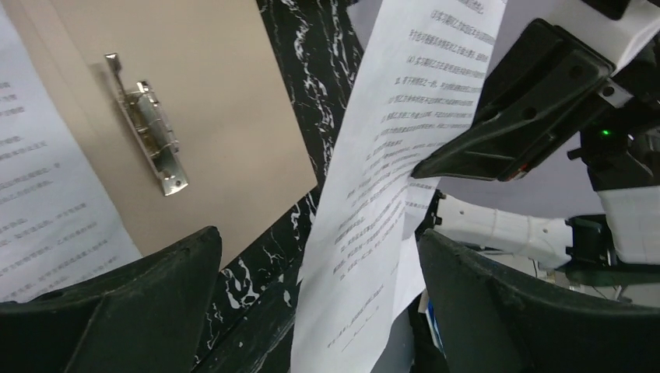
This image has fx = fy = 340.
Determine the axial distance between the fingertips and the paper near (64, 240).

5.2 cm

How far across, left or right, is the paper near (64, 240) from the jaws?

left 19.8 cm

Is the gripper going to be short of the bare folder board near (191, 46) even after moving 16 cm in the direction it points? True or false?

true

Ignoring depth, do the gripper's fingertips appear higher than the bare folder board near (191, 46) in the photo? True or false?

false

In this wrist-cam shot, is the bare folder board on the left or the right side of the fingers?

left

